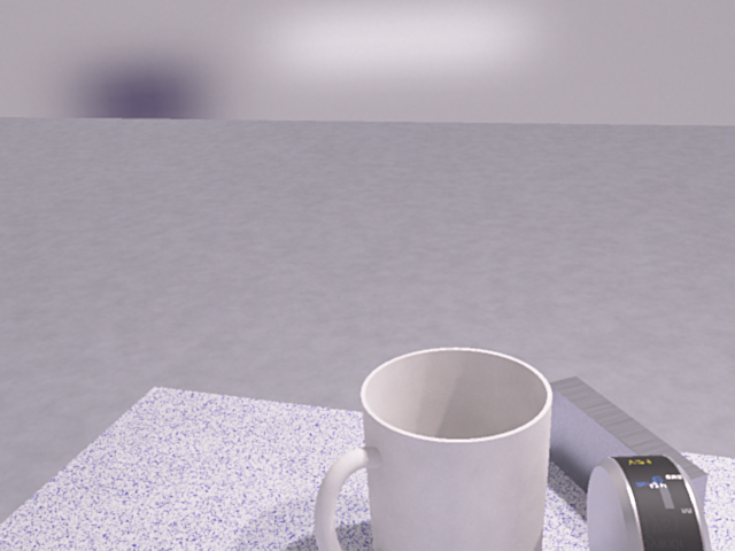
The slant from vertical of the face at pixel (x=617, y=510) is 2°.
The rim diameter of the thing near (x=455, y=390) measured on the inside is 90 mm.
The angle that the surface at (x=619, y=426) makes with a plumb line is 90°.
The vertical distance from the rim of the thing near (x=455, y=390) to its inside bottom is 104 mm.
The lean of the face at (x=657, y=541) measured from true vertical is 45°.
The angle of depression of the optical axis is 21°.
